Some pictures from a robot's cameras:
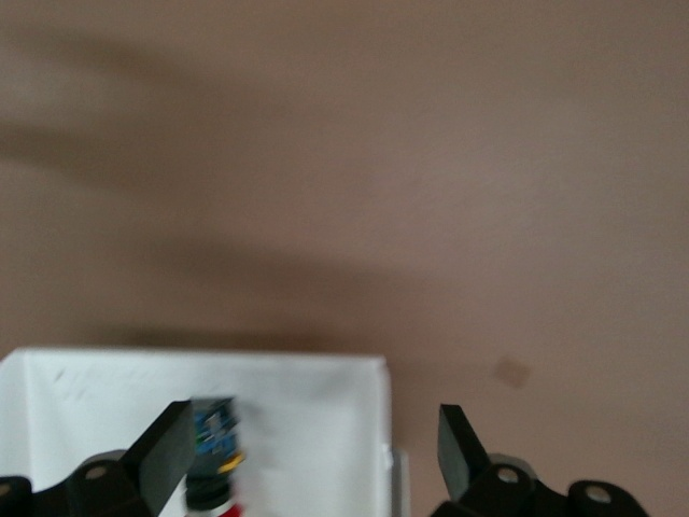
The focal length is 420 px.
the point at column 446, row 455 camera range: 135 millimetres.
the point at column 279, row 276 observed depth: 407 millimetres.
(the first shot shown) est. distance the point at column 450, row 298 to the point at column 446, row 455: 266 millimetres.
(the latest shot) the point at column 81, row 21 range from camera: 402 millimetres.
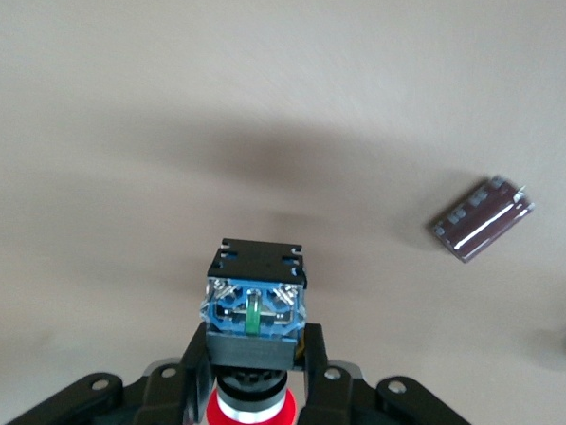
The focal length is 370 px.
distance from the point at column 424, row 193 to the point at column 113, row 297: 229 millimetres.
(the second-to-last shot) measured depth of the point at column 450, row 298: 391 millimetres.
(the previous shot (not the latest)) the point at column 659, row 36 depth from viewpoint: 350 millimetres.
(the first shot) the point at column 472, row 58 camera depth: 369 millimetres.
